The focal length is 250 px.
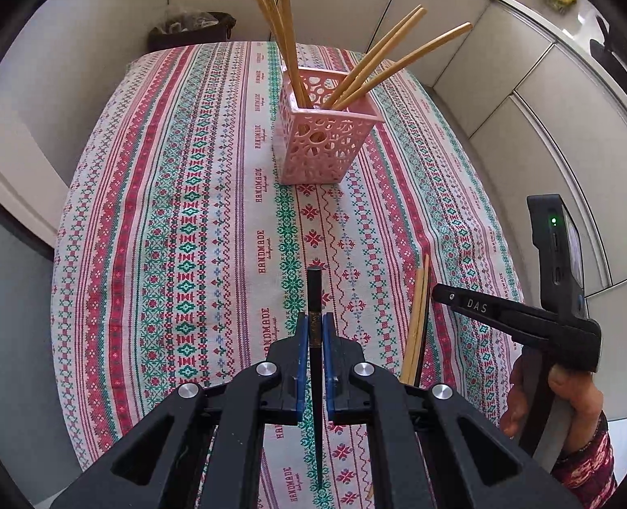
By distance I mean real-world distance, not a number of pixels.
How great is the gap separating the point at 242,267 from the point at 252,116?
202 millimetres

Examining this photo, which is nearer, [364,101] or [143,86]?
[364,101]

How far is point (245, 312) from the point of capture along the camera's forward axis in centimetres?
20.1

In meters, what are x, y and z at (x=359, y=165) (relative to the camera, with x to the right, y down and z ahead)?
(0.055, -0.109, 0.290)

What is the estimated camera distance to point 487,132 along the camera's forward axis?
2.405ft

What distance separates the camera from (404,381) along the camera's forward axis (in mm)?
203

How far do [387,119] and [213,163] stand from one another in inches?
10.70

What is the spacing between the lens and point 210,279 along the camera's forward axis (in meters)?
0.20

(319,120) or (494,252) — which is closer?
(319,120)

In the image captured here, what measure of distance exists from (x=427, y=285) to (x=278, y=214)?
17.2 centimetres

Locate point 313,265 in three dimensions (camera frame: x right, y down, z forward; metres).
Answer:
(0.000, 0.010, 0.230)

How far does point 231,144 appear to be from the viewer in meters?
0.26

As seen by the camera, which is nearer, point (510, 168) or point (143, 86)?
point (143, 86)

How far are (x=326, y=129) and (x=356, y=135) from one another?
0.092ft

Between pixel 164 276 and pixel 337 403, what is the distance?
0.628 feet

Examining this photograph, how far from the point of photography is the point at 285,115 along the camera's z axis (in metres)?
0.20

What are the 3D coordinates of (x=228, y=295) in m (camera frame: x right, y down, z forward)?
(-0.072, 0.035, 0.202)

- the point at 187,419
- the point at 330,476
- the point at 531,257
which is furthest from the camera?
the point at 531,257

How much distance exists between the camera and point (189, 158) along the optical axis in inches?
9.52

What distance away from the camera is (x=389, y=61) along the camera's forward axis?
0.45 meters

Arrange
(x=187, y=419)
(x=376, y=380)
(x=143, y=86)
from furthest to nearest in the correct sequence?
1. (x=143, y=86)
2. (x=376, y=380)
3. (x=187, y=419)

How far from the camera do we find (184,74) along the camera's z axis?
0.29m

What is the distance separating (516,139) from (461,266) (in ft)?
2.51
